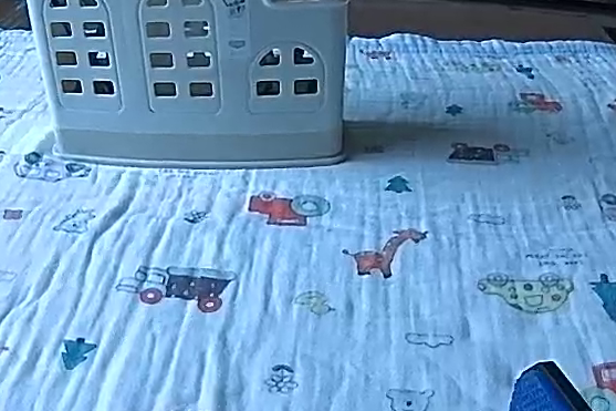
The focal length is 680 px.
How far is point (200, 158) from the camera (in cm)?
43.0
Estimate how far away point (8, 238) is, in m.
0.373
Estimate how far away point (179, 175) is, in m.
0.424
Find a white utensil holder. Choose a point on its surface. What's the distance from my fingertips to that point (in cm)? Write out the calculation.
Where the fingertips would meet: pixel (235, 369), depth ≈ 12.9 cm
White utensil holder: pixel (175, 48), depth ≈ 39.1 cm
Ahead = object depth - fingertip depth = 39.1 - 12.9 = 26.2 cm
Right of the fingertips ≈ -3.3 cm
Down from the fingertips ≈ -11.3 cm
Distance = sqrt(ahead^2 + right^2 + down^2) = sqrt(26.2^2 + (-3.3)^2 + (-11.3)^2) = 28.7 cm
